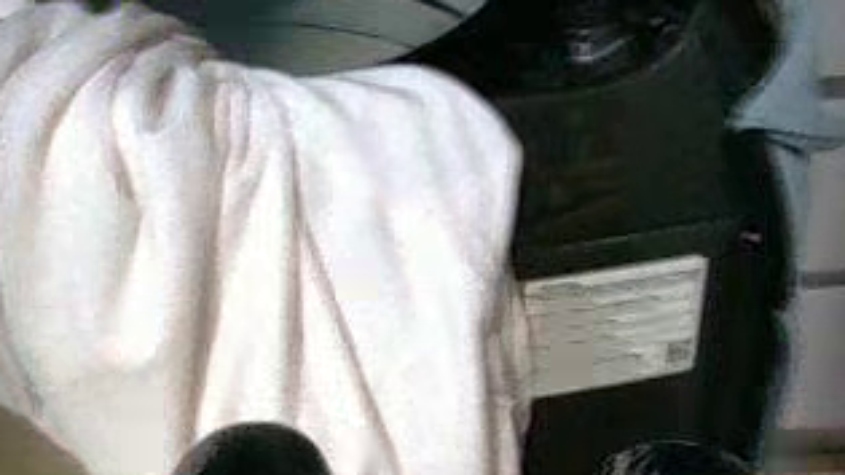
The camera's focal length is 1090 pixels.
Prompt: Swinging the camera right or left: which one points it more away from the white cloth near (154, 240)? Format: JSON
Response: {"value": "right"}

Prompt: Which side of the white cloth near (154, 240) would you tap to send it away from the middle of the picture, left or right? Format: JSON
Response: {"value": "right"}

